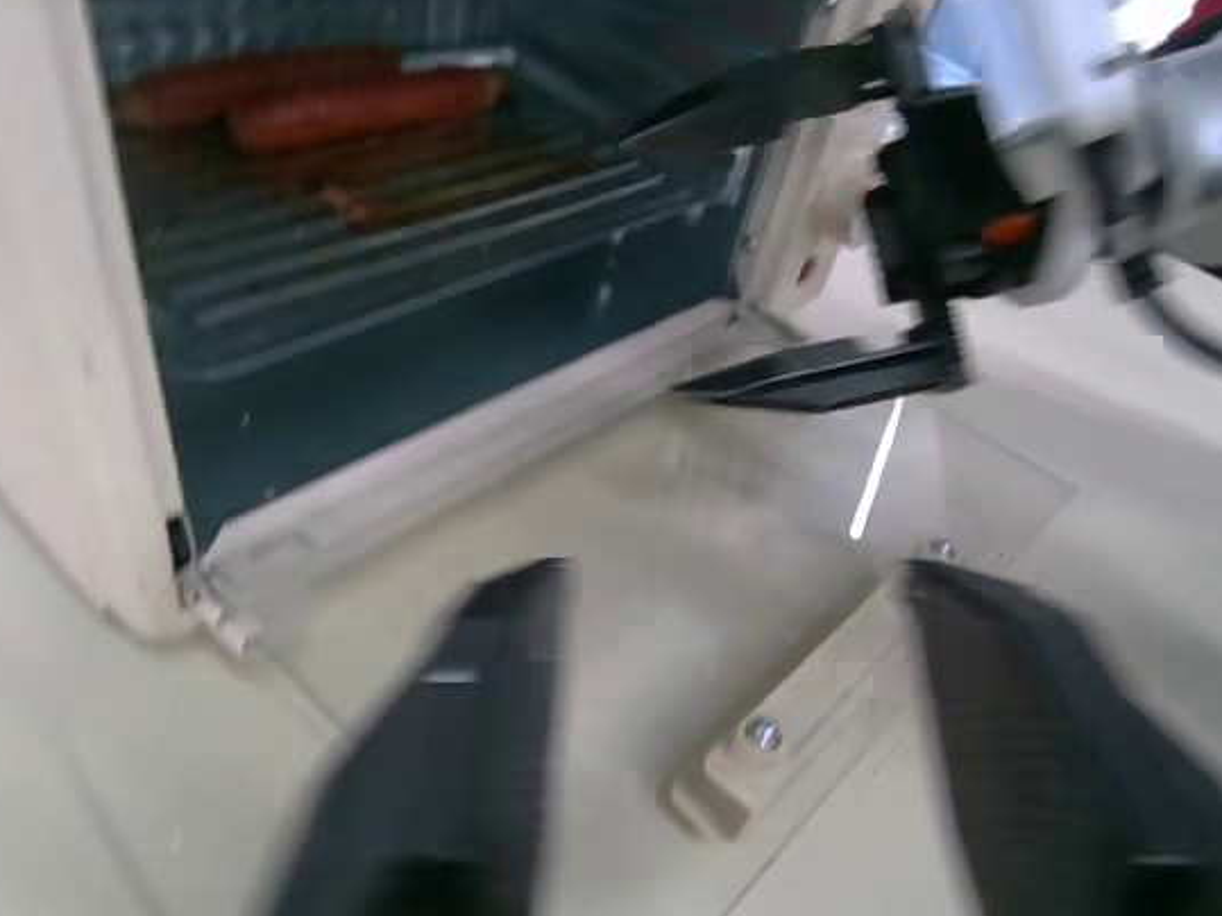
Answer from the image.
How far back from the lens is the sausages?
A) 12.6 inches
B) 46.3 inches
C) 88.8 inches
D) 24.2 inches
A
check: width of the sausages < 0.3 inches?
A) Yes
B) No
B
